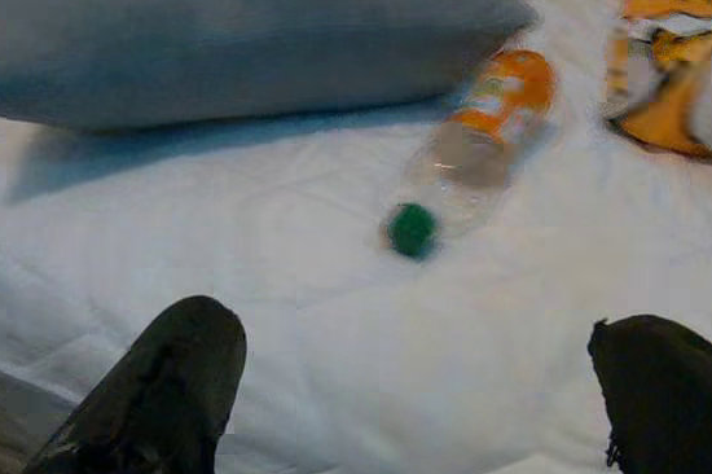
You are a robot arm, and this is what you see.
**Question:** Can the hand, opened 4cm, get around the green cap? Return a boolean.
**Answer:** True

**Question:** What's the camera depth reading for the green cap in cm?
**Answer:** 31.5cm

